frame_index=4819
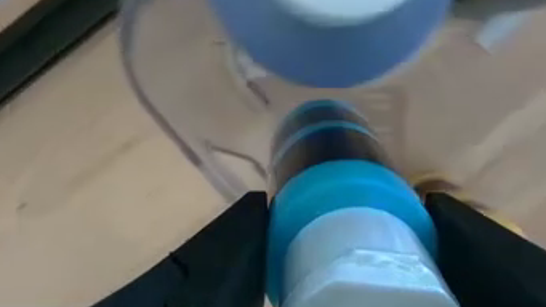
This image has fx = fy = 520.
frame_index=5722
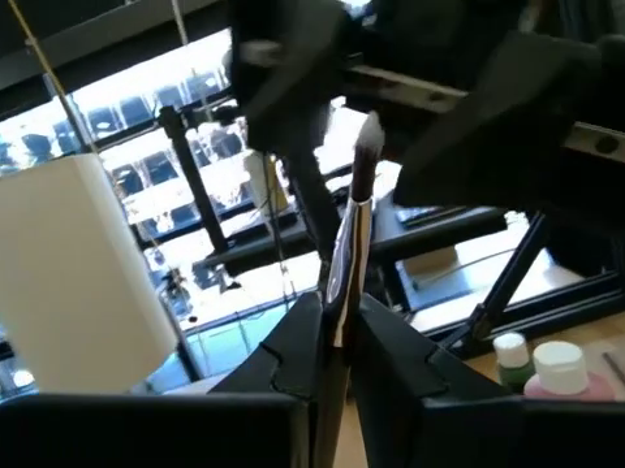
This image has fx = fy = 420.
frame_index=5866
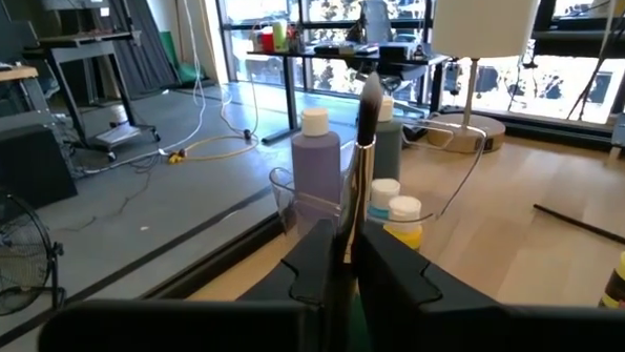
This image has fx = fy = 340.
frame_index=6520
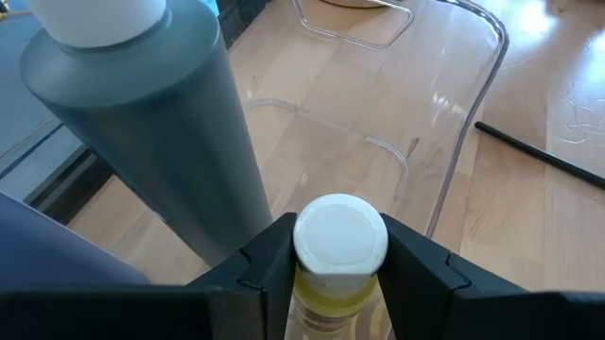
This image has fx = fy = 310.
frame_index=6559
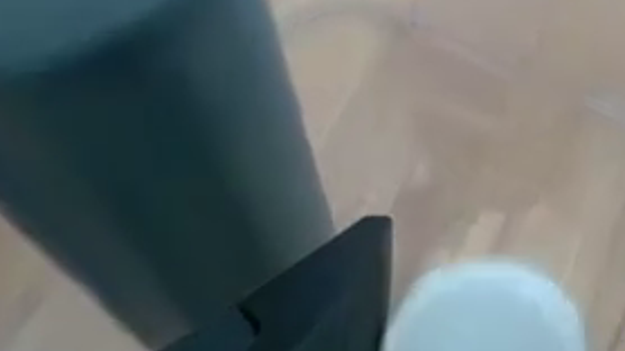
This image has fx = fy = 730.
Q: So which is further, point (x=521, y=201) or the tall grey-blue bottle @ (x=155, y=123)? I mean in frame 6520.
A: point (x=521, y=201)
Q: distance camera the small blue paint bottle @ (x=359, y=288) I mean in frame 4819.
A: 6.7 centimetres
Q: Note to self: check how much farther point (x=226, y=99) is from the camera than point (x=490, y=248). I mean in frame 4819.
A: 16.5 centimetres
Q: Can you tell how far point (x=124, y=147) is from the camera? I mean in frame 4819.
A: 24.8 centimetres
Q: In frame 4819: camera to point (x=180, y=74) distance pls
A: 24.0 centimetres
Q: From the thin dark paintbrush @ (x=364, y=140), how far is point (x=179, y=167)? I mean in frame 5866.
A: 274.8 centimetres
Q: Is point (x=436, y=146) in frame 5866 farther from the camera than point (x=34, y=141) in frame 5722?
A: no
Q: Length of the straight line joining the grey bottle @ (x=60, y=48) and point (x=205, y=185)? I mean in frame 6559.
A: 3.4 centimetres
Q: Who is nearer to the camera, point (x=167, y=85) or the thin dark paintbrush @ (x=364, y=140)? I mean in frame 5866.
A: the thin dark paintbrush @ (x=364, y=140)
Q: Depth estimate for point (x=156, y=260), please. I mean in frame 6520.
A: 18.7 centimetres
